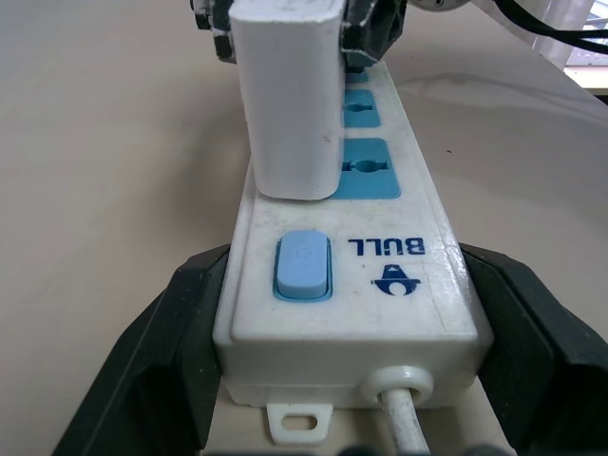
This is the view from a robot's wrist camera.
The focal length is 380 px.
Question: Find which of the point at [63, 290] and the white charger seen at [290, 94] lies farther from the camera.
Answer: The point at [63, 290].

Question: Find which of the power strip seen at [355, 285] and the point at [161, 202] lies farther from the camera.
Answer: The point at [161, 202].

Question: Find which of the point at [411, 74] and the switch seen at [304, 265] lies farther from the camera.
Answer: The point at [411, 74].

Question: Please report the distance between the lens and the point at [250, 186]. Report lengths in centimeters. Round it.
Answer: 11cm.

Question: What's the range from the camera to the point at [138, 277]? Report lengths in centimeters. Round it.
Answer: 12cm.

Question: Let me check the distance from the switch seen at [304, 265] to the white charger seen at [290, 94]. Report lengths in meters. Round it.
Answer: 0.04m.

